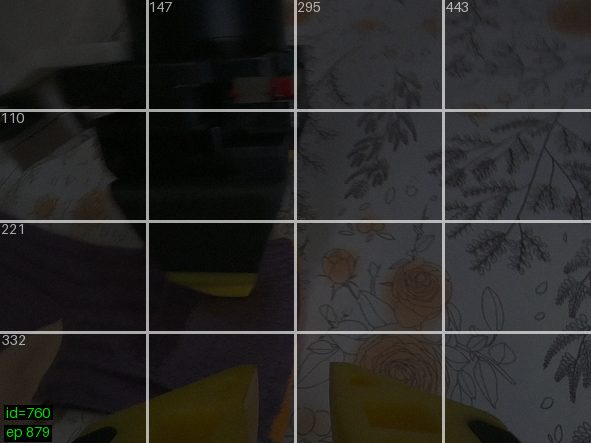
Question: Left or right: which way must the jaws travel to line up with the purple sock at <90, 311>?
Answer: Left

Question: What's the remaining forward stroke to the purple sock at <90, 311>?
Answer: Roughly 0.090 meters

